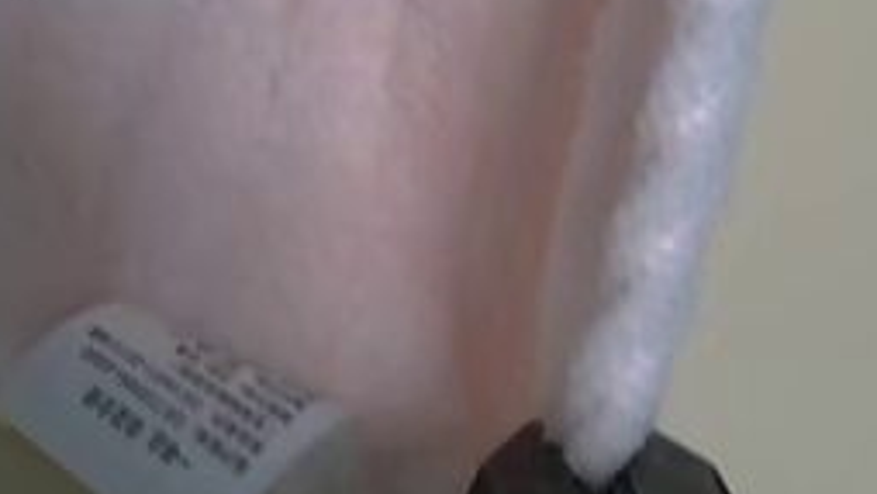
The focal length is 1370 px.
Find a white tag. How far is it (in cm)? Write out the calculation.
Pixel: (181, 433)
Endpoints: (98, 491), (216, 350)
Apparent size = sqrt((216 - 98)**2 + (491 - 350)**2) = 184 px
Physical size ~ 2.2 cm
Distance = focal length * physical size / apparent size = 1370 * 2.2 / 184 = 16.4 cm
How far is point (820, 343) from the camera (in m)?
0.17
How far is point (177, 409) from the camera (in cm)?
16.2
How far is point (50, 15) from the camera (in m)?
0.18
